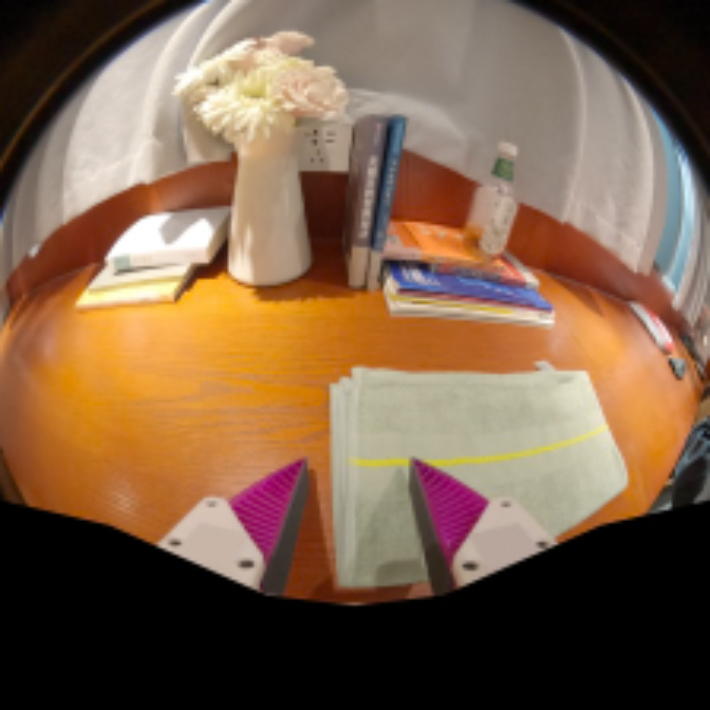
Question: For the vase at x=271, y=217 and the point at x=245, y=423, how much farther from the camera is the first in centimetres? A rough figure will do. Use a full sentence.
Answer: Relative to the point at x=245, y=423, the vase at x=271, y=217 is further back by 9 centimetres.

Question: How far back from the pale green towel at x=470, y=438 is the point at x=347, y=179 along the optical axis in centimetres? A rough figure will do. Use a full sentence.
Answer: How much farther the point at x=347, y=179 is than the pale green towel at x=470, y=438 from the camera: 18 centimetres.

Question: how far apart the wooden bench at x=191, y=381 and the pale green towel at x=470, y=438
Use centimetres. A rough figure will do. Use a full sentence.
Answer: From the wooden bench at x=191, y=381 to the pale green towel at x=470, y=438 it is 27 centimetres.

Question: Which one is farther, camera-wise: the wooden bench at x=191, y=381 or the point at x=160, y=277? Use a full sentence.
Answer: Seen from the camera, of the wooden bench at x=191, y=381 and the point at x=160, y=277 the further one is the point at x=160, y=277.

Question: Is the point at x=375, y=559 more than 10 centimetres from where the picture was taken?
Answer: Yes

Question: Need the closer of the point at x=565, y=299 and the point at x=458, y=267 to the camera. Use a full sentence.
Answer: In the depth comparison of the point at x=565, y=299 and the point at x=458, y=267, the closer one is the point at x=458, y=267.

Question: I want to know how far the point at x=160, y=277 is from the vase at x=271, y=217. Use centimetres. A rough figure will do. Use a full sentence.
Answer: The real-world distance between the point at x=160, y=277 and the vase at x=271, y=217 is approximately 20 centimetres.

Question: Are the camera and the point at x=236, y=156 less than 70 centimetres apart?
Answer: Yes

